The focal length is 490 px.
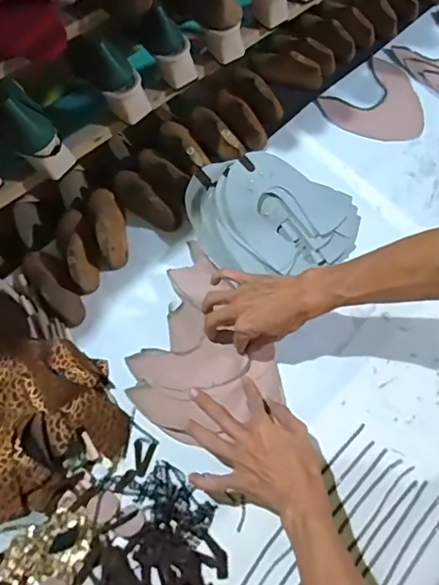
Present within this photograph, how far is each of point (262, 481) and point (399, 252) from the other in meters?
0.29

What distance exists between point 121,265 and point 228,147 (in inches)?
9.68

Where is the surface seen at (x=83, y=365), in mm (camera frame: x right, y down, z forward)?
(-171, 86, 685)

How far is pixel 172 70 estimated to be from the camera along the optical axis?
0.69 metres

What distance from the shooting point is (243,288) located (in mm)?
618

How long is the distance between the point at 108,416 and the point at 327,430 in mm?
283

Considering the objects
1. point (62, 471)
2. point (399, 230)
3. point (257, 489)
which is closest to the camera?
point (257, 489)

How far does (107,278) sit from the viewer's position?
30.09 inches

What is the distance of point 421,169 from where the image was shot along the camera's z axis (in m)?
0.75

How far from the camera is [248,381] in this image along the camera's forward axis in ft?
2.21

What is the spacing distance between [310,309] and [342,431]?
0.20 meters

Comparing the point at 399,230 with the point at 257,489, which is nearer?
the point at 257,489

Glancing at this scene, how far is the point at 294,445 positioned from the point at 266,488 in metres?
0.05

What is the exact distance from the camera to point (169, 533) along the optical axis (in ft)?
2.15

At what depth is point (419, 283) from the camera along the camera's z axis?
0.45m

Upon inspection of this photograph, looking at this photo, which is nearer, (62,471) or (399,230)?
(62,471)

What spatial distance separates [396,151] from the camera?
0.76 m

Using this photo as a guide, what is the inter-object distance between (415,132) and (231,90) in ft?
1.08

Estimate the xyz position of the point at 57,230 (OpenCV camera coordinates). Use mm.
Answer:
(-249, -107, 794)

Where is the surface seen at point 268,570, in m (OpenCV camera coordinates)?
(0.065, 0.320, 0.635)

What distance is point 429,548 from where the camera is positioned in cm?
60.7

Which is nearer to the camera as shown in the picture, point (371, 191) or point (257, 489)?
point (257, 489)

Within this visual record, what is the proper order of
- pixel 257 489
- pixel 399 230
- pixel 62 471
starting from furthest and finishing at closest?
1. pixel 399 230
2. pixel 62 471
3. pixel 257 489
